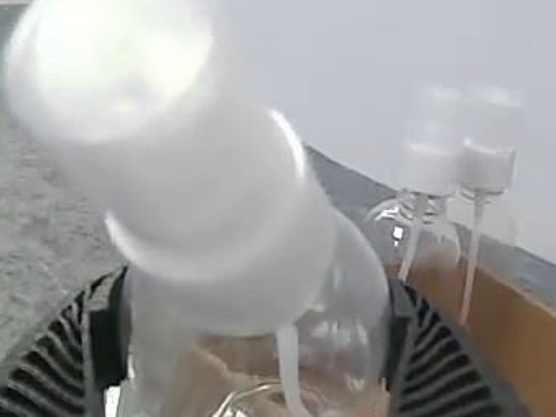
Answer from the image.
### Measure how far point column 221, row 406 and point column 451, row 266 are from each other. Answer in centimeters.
24.6 cm

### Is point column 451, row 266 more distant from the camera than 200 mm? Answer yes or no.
yes

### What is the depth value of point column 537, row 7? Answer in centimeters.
47.6 cm

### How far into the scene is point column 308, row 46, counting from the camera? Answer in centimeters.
59.8 cm

